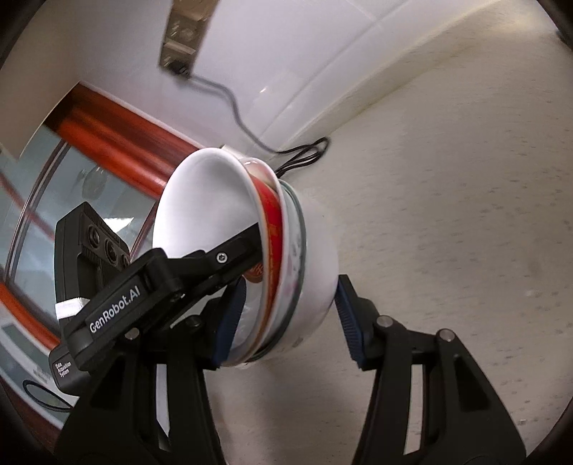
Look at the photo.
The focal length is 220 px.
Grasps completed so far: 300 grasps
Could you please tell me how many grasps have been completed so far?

So far, 300 grasps have been completed.

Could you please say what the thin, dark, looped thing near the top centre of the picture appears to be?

A black cord or cable.

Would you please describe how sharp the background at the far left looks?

Blurry and out of focus.

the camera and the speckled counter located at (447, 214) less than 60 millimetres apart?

no

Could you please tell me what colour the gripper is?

The gripper is black.

